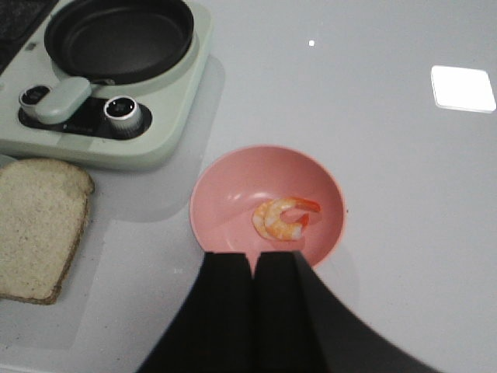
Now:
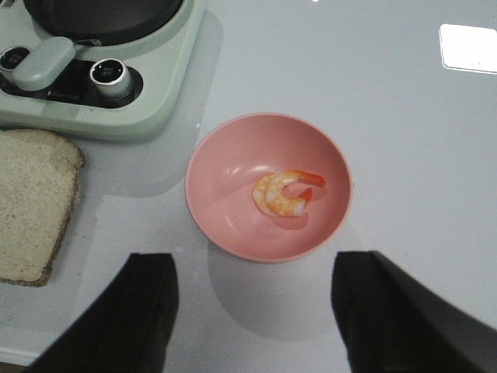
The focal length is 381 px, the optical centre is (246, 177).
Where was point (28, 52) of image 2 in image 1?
[47, 90]
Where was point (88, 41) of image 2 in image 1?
[103, 81]
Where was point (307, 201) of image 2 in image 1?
[303, 226]
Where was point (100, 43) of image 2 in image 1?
[113, 83]
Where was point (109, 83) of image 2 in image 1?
[121, 118]
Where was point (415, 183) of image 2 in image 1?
[406, 210]
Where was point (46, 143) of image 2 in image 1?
[59, 171]
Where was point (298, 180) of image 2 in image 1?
[295, 206]
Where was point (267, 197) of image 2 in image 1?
[266, 222]
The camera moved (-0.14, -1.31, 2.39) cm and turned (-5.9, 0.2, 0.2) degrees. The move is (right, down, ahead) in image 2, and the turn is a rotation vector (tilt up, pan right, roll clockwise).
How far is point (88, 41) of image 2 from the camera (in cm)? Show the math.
In image 1: (103, 81)
Lens distortion: small
Without the rotation = (103, 81) rotated by (5.9, -0.2, -0.2) degrees = (96, 38)
Shift in x = 96 - 88 = 8 px, too small to triangulate
Estimated depth ≈ 36.8 cm
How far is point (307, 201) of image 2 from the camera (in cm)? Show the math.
In image 1: (303, 226)
Lens distortion: small
Without the rotation = (303, 226) rotated by (5.9, -0.2, -0.2) degrees = (301, 186)
Shift in y = 186 - 201 = -15 px
Pixels from centre = 186 - 177 = 9 px
Depth = (focal length · move down - pixels from centre · move ahead) / shift = (381 · (-1.31) - 9 · 2.39) / (-15) = (-499.11 - 21.51) / (-15) = -520.62 / (-15) = 34.7 cm
